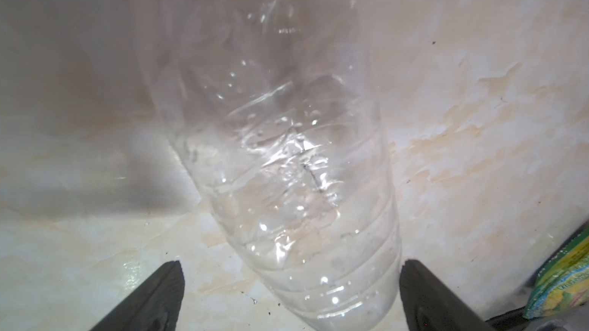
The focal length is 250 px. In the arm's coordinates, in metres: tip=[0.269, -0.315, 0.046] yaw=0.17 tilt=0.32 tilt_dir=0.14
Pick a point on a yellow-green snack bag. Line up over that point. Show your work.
Yellow-green snack bag: pixel (583, 271)
Going straight down, the gripper lands at: (267, 219)
Offset right in the image ≈ 0.344 m
Offset up in the image ≈ -0.164 m
Image right, in the arm's axes = (cos(yaw), sin(yaw)) = (cos(0.17), sin(0.17)) = (0.986, 0.169)
Image up, in the arm's axes = (-sin(yaw), cos(yaw)) = (-0.169, 0.986)
Move = offset right × image right + offset up × image up = 0.344 × (0.986, 0.169) + (-0.164) × (-0.169, 0.986) = (0.367, -0.104) m
Goal = tip + move = (0.269, -0.315) + (0.367, -0.104) = (0.636, -0.419) m
Distance to move = √(0.367² + (-0.104)²) = 0.381 m
Lined up already (within 0.02 m)? 0.381 ≥ 0.02, so no
